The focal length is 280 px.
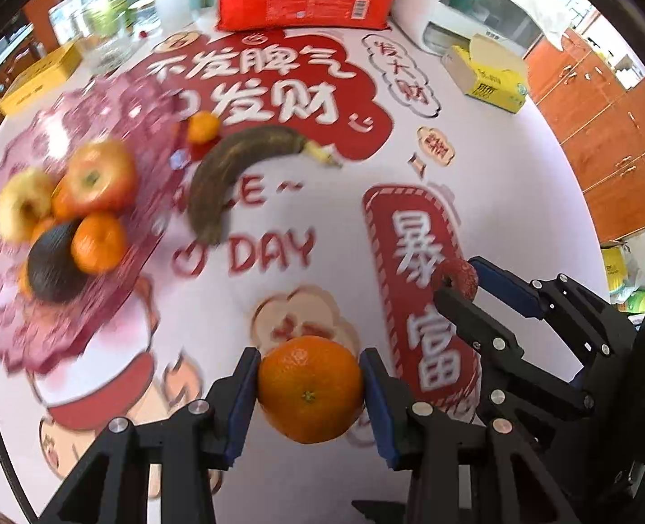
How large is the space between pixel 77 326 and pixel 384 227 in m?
0.248

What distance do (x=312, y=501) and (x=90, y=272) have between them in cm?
24.4

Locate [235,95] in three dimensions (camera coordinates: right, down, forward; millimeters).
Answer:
(-93, -188, 260)

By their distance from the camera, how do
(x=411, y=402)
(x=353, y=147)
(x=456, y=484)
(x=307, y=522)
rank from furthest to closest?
(x=353, y=147) > (x=307, y=522) > (x=411, y=402) > (x=456, y=484)

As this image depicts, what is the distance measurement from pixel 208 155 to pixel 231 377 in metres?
0.179

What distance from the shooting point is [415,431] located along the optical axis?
0.069m

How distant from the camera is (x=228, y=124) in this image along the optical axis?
24.6cm

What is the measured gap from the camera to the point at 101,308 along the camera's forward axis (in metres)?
0.118

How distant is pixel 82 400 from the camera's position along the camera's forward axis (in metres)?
0.148

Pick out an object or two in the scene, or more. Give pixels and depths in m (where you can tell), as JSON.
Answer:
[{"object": "red-and-white printed tablecloth", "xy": [353, 233], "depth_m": 0.235}, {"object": "small tangerine", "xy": [203, 127], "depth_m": 0.215}, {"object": "dark avocado", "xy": [55, 269]}, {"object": "jujube", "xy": [459, 275], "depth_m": 0.149}, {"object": "browned banana", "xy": [236, 169], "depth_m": 0.215}, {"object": "orange tangerine", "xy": [310, 389], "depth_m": 0.094}]

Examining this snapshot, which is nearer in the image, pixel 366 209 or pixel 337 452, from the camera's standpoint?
pixel 337 452

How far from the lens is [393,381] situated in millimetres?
92

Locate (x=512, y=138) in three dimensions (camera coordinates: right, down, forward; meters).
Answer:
(0.314, -0.210, 0.345)

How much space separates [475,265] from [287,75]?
29.7 cm

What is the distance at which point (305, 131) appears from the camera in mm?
259

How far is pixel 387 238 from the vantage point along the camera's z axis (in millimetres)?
240

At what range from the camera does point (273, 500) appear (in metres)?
0.159

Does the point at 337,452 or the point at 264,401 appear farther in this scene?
the point at 337,452
